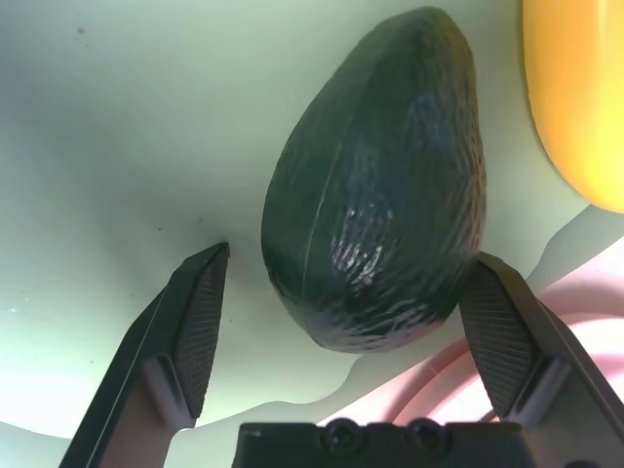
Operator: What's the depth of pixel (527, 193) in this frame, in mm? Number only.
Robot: 156
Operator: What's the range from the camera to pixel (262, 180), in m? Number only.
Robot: 0.128
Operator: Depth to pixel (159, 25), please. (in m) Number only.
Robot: 0.104
